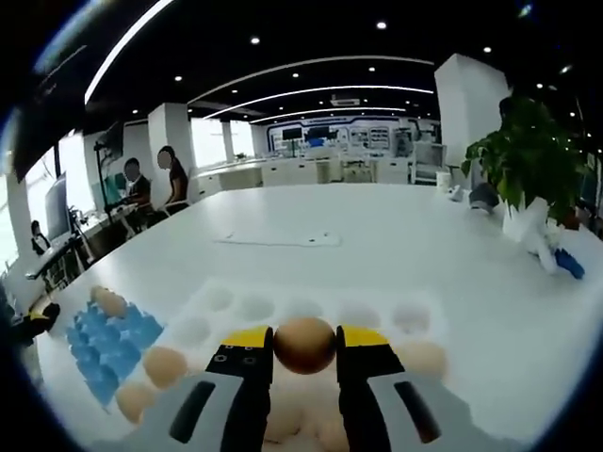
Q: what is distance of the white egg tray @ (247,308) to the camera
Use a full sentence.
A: The range from the camera to the white egg tray @ (247,308) is 20.4 cm.
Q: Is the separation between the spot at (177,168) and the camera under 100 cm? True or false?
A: false
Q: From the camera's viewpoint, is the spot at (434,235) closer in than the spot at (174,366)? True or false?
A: false
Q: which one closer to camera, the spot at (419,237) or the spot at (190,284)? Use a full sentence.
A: Of the spot at (419,237) and the spot at (190,284), the camera is closer to the spot at (190,284).
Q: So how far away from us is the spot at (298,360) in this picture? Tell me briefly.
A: The spot at (298,360) is at a depth of 9.1 cm.
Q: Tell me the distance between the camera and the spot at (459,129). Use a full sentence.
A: The photo places the spot at (459,129) at a depth of 213.3 cm.
